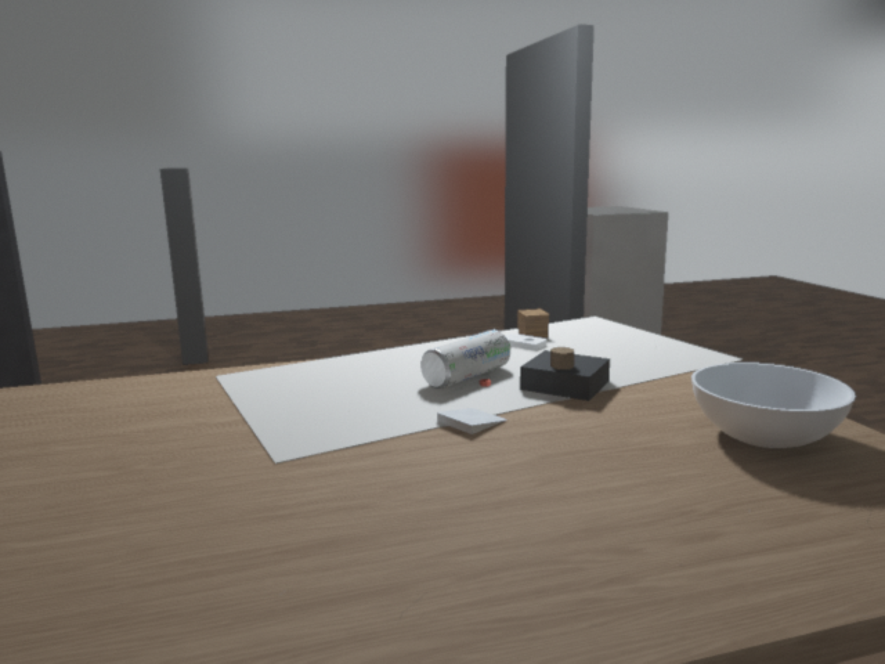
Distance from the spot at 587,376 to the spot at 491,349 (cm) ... 15
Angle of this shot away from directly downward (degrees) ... 76
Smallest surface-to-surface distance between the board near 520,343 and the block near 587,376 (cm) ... 10
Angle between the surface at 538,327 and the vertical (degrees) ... 0
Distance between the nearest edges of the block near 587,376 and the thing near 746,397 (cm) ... 12
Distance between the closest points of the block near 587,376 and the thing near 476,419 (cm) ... 9
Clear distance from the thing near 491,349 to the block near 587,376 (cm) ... 4
